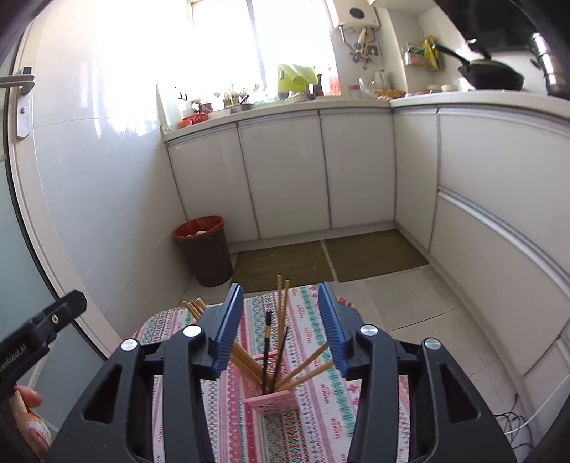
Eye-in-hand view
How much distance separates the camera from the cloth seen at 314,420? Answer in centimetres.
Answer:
It's 25.9cm away.
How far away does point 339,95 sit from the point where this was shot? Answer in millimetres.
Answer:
Point 339,95 sits about 1335mm away.
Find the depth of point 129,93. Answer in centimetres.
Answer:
Close to 62.2cm.
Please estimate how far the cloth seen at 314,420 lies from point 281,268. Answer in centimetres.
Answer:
Roughly 86.4cm in a straight line.
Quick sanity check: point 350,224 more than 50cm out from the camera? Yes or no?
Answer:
yes
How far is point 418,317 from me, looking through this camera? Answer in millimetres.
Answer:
669mm, roughly.
